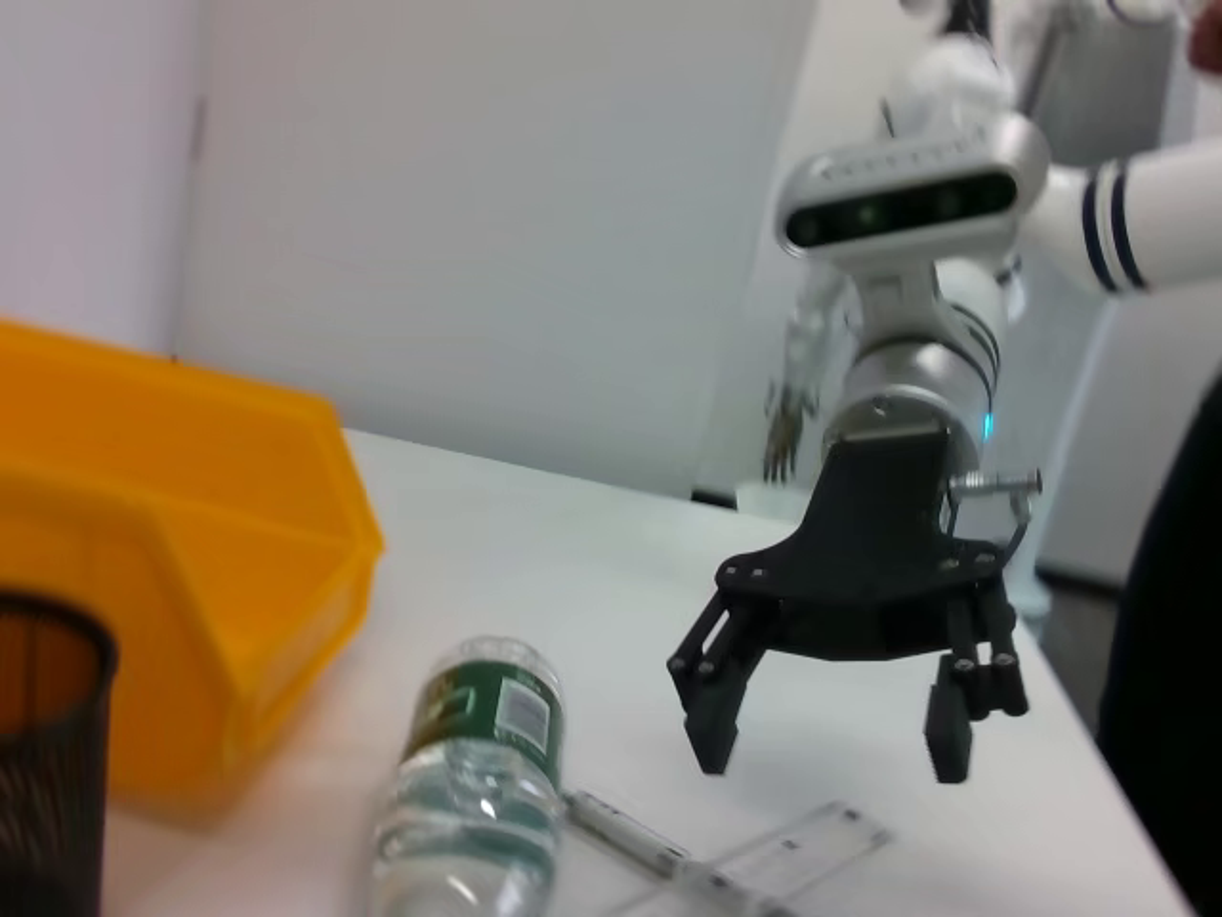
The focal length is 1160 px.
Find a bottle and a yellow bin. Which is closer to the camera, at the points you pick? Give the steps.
Bottle: at (468, 826), depth ≈ 36.1 cm
Yellow bin: at (188, 501), depth ≈ 52.1 cm
Comparison: 36.1 < 52.1
Closer to the camera: bottle
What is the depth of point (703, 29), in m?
0.774
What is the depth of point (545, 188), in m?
0.811
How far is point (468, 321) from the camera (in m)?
0.843
